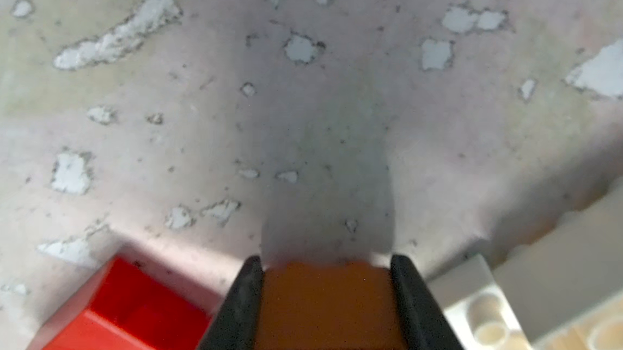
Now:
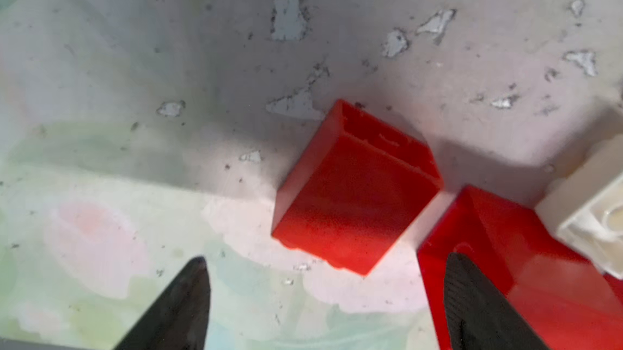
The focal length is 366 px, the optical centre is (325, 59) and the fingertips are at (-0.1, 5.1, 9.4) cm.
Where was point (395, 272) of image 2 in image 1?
out of view
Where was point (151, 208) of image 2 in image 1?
out of view
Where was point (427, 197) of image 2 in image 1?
out of view
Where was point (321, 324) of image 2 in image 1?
out of view
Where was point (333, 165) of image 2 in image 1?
[72, 338]
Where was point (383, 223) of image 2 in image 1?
out of view
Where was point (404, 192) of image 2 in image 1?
out of view
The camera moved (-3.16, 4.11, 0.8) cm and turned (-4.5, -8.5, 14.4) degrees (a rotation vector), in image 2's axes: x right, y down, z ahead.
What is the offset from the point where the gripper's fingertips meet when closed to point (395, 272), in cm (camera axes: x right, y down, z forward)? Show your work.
In image 1: out of view, so can't triangulate
Depth ≈ 12.8 cm
Right of the camera ≈ 2.5 cm
Down from the camera ≈ 6.9 cm
From the fingertips = (right, down, depth) - fingertips = (2.5, 6.9, 12.8) - (-0.1, 5.1, 9.4) = (2.6, 1.8, 3.4) cm
Between the fingers? no
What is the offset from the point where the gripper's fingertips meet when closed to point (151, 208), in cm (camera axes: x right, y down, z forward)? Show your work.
In image 1: out of view, so can't triangulate
Depth ≈ 11.6 cm
Right of the camera ≈ -5.5 cm
Down from the camera ≈ 4.4 cm
From the fingertips = (right, down, depth) - fingertips = (-5.5, 4.4, 11.6) - (-0.1, 5.1, 9.4) = (-5.4, -0.7, 2.2) cm
Between the fingers? no
